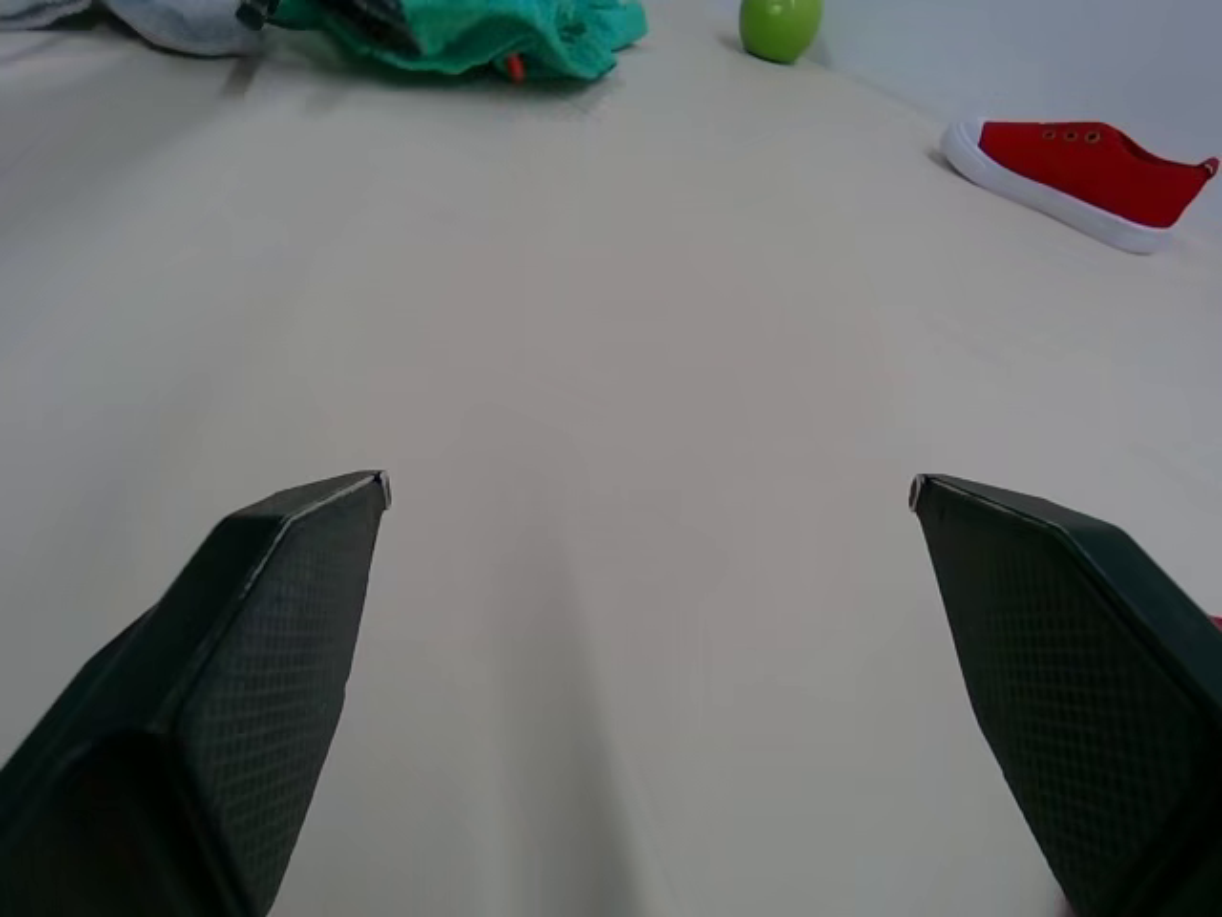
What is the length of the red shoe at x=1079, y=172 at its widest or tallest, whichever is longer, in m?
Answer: About 0.173 meters
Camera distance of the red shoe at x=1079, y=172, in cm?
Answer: About 52.4 centimeters
